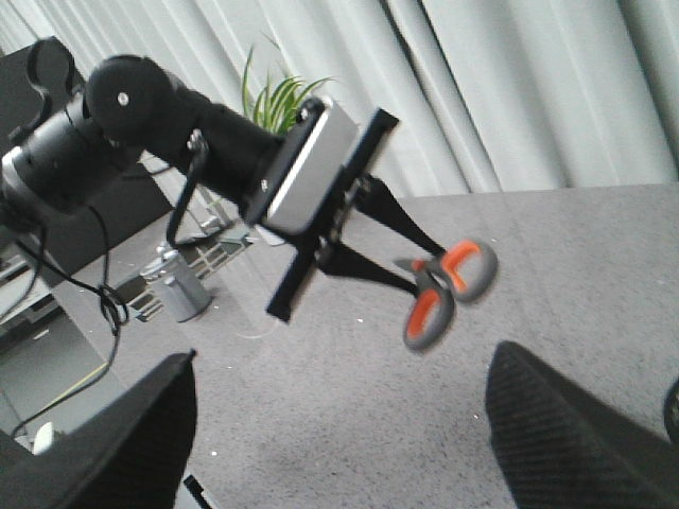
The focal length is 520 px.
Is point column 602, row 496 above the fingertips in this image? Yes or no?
no

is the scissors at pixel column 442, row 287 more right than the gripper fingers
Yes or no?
yes

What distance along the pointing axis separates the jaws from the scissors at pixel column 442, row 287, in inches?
8.1in

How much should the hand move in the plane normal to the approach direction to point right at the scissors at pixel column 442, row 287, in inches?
right by 2.6in; down by 2.9in

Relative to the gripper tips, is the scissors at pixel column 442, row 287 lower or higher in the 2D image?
higher

